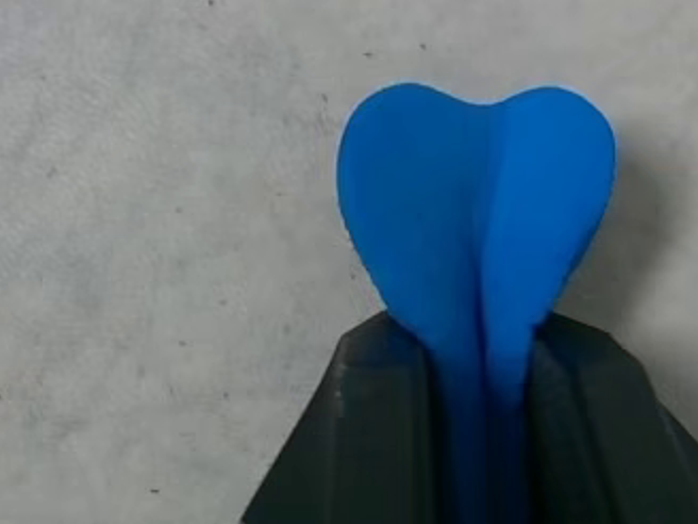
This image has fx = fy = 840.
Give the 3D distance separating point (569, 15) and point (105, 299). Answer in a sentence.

Measured point to point, point (569, 15) and point (105, 299) are 7.4cm apart.

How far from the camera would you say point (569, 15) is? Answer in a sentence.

The distance between the lens and point (569, 15) is 11.4cm.

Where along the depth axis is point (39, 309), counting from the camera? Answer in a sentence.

The distance between the lens and point (39, 309) is 11.6cm.

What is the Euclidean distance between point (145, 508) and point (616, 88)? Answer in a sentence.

The actual distance between point (145, 508) and point (616, 88) is close to 8.4cm.

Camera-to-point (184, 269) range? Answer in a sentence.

The estimated depth of point (184, 269) from the camera is 11.4cm.

